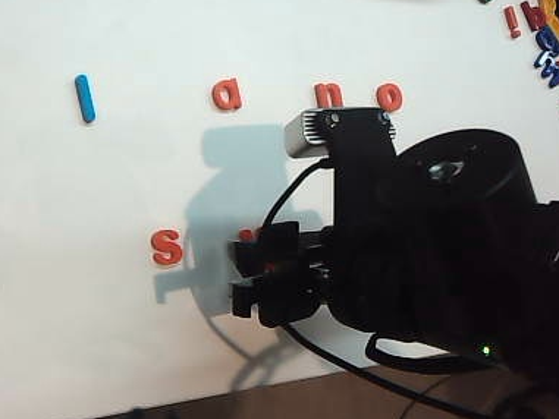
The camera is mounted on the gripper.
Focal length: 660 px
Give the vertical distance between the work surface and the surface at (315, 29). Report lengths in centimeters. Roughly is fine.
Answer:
0
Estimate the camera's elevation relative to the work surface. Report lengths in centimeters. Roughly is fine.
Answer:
41
